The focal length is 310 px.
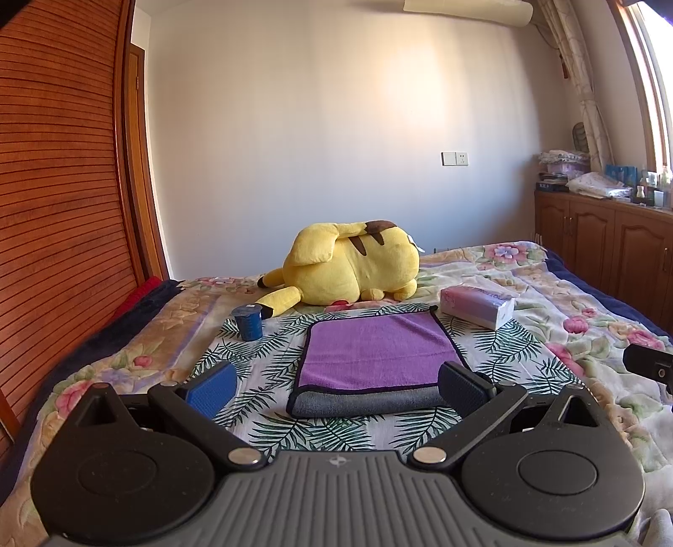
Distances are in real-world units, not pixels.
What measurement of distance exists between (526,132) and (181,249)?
2.379m

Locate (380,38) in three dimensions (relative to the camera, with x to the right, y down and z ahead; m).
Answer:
(0.238, -1.520, 1.416)

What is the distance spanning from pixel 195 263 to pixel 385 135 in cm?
141.8

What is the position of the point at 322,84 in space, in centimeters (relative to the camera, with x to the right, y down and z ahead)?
(-10.2, -119.6, 152.7)

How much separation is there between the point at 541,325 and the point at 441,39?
183.7cm

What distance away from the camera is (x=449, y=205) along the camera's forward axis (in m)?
1.758

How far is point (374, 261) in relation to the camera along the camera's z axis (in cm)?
83.1

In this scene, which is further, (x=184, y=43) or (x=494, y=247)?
(x=184, y=43)

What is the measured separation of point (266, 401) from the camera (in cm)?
43.5

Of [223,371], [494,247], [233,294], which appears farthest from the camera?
[494,247]

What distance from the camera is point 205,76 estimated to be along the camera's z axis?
1.467 metres

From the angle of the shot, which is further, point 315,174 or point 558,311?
point 315,174

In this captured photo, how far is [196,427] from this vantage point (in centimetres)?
6.9

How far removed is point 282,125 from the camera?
160.5cm

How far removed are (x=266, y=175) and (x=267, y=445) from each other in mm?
1640

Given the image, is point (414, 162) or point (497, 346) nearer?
point (497, 346)

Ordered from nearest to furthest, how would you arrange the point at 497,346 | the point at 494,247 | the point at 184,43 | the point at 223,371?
the point at 223,371 < the point at 497,346 < the point at 494,247 < the point at 184,43

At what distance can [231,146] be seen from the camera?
163.6 cm

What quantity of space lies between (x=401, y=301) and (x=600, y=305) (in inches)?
22.54

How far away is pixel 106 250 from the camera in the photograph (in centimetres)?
72.3

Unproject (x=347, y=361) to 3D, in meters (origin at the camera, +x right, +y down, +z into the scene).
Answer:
(0.012, 0.121, 0.535)

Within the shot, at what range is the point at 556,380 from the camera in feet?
1.298

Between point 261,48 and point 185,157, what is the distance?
2.717 feet
